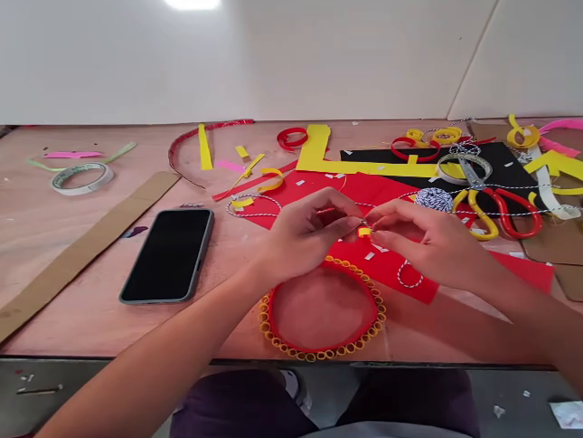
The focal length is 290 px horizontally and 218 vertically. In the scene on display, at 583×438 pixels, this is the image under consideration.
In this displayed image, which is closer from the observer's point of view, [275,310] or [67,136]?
[275,310]

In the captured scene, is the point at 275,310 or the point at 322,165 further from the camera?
the point at 322,165

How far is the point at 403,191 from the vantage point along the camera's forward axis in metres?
0.436

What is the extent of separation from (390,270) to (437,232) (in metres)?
0.128

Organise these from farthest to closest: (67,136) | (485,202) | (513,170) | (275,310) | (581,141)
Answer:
(67,136)
(581,141)
(513,170)
(485,202)
(275,310)

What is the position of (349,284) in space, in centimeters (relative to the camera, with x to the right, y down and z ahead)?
(7.2, 10.3, 35.0)

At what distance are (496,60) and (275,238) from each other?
57.6cm

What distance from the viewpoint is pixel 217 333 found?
277 mm

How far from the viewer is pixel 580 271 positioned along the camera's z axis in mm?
330

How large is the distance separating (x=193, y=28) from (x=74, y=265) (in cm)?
50.2

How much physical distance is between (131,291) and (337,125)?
520 mm

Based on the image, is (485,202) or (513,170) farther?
(513,170)

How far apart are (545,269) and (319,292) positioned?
0.911ft

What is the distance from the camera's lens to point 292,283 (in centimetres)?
36.1

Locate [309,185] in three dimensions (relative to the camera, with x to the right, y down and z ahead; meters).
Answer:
(0.032, -0.073, 0.469)

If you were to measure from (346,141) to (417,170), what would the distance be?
0.158m

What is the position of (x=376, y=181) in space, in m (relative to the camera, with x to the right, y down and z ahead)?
(0.143, -0.082, 0.461)

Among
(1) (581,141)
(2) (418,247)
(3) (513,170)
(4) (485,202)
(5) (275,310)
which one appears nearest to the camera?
(2) (418,247)

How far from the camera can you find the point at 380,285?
340 mm

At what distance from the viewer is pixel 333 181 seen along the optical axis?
1.541ft

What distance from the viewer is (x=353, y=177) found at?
0.472 meters

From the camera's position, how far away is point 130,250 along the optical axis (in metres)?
0.420

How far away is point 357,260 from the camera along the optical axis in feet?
1.205
